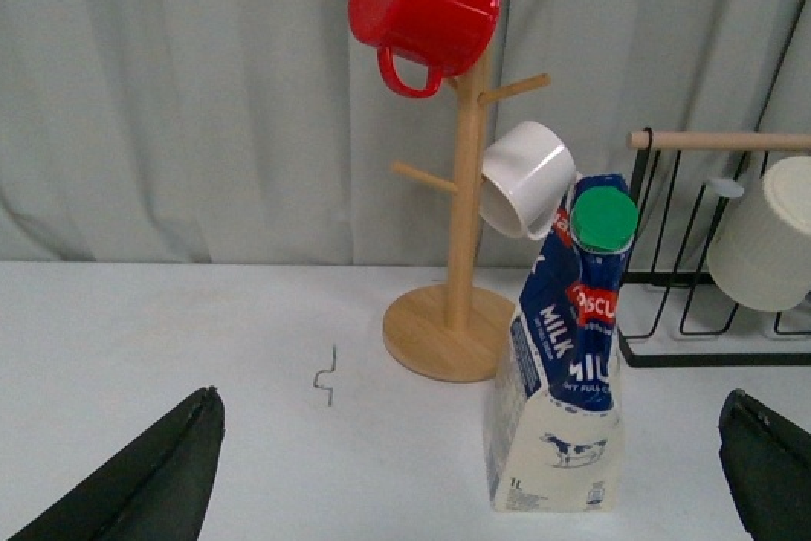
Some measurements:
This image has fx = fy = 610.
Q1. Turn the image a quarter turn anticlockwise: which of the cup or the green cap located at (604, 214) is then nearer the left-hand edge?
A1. the cup

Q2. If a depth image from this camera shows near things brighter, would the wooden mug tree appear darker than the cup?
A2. yes

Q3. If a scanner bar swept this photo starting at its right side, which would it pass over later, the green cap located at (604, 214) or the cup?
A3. the cup

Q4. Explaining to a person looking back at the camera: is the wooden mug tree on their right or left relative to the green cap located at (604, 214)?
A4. right

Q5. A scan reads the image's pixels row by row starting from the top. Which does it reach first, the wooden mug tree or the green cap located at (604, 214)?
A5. the green cap

